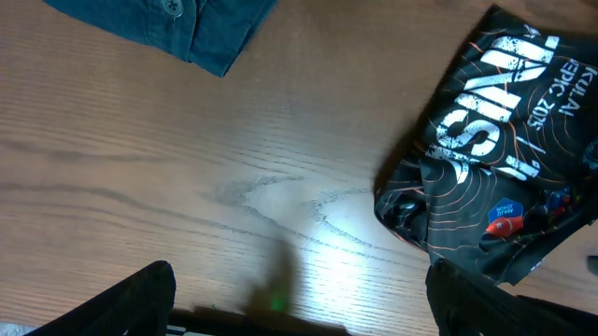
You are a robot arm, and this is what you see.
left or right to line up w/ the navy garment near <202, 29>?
Left, as far as I can tell.
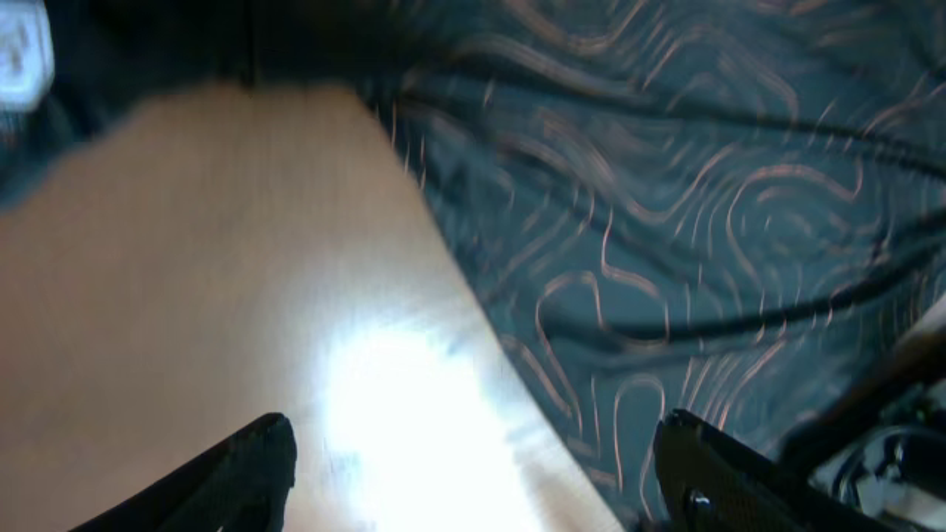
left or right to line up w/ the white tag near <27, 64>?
Left, as far as I can tell.
